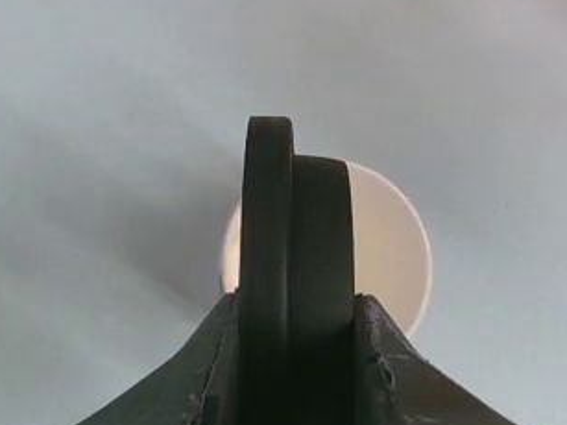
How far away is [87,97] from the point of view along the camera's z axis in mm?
368

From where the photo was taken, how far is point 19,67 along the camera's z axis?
0.362m

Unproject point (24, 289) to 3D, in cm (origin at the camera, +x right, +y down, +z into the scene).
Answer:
(-12.2, 3.6, 34.5)

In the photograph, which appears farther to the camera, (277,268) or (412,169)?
(412,169)

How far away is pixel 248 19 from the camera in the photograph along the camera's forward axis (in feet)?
1.300

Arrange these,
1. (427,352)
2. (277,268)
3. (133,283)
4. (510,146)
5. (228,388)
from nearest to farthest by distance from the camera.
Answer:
(228,388) < (277,268) < (133,283) < (427,352) < (510,146)

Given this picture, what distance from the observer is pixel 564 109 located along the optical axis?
1.434 ft

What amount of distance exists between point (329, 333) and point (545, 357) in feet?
1.034

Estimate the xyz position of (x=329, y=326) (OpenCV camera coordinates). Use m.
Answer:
(0.008, 0.021, 0.131)

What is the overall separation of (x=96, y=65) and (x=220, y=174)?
0.084 meters

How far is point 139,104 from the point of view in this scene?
37.3 centimetres

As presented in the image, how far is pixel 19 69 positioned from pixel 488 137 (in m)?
0.260

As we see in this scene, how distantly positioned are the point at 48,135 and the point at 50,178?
0.021 m

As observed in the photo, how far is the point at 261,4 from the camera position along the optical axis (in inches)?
15.73

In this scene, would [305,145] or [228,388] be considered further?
[305,145]

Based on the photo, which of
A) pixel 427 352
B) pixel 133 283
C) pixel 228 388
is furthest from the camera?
pixel 427 352

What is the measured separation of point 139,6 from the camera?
1.255ft

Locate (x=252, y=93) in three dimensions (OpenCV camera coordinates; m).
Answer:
(-0.017, -0.064, 0.390)

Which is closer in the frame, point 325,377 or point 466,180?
point 325,377

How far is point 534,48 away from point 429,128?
92mm

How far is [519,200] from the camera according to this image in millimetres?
419

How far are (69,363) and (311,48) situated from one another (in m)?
0.208

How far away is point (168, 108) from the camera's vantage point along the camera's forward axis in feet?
1.237
